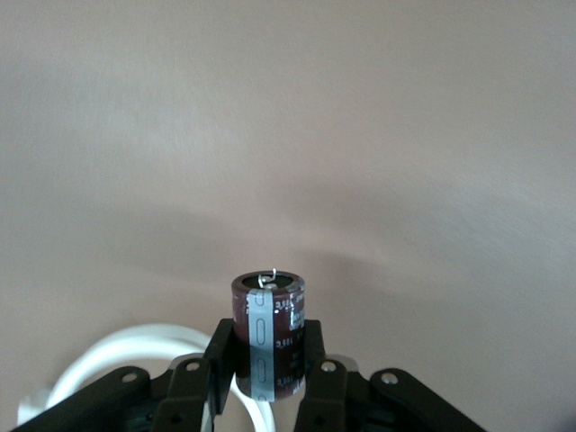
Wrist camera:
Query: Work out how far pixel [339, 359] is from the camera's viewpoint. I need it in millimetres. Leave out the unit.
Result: 129
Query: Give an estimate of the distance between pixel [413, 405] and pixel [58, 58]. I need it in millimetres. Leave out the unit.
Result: 280
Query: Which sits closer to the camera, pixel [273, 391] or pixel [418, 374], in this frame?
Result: pixel [273, 391]
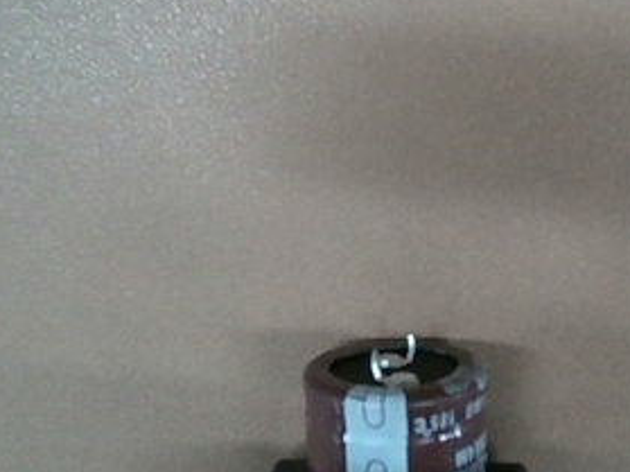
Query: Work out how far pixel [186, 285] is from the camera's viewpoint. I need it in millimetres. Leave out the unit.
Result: 163
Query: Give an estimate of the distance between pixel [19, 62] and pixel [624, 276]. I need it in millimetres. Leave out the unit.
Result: 112
